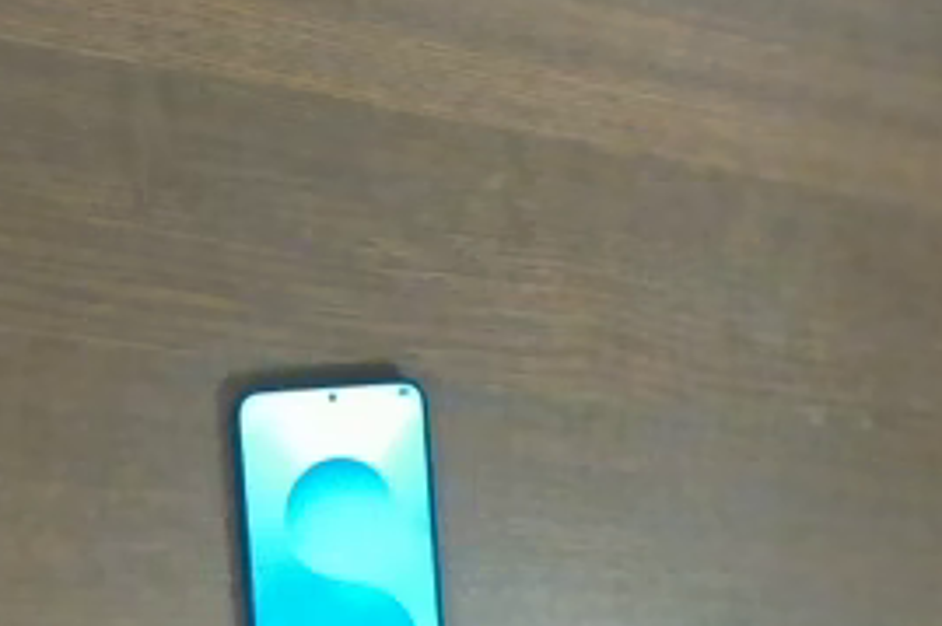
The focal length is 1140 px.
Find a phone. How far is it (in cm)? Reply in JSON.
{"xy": [330, 438], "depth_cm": 42.8}
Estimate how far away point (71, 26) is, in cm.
41.5
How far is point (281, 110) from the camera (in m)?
0.438
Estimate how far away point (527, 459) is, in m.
0.464
